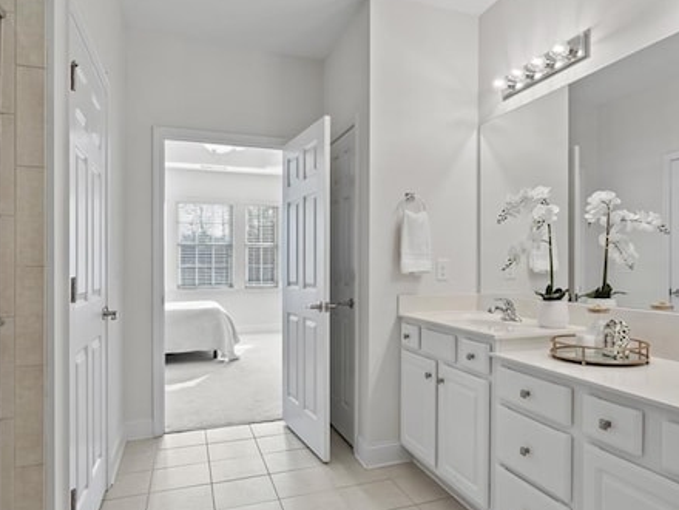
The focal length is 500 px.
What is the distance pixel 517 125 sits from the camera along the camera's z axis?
2768 mm

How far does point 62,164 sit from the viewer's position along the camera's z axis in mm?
1778

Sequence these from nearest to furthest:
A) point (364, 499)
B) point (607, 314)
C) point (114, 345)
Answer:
point (607, 314) < point (364, 499) < point (114, 345)

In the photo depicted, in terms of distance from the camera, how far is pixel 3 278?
1.64m

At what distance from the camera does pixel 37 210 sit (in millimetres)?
1671

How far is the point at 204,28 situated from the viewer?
3.50m

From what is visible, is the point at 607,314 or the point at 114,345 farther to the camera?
the point at 114,345

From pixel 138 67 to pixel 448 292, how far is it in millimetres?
2592

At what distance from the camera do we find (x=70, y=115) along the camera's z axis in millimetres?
1864

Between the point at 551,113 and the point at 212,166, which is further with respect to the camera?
the point at 212,166

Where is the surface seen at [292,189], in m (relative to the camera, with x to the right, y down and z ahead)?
(-0.32, -0.46, 3.58)

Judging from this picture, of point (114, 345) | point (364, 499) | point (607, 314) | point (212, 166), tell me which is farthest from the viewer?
point (212, 166)

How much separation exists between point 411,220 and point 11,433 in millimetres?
2045

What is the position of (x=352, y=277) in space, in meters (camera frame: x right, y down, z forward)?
(0.09, 0.15, 3.22)

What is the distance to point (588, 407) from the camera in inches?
58.8

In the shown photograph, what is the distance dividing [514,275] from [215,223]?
6.29 metres

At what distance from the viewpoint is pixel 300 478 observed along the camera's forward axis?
2.75 metres

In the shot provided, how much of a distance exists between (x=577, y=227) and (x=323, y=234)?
140cm

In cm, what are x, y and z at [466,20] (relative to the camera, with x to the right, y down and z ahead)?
(82, -148, 315)

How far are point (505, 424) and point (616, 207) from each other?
105 centimetres

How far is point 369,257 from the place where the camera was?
9.48 feet

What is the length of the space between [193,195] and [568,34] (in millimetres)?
6691

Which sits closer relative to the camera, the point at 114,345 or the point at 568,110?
the point at 568,110
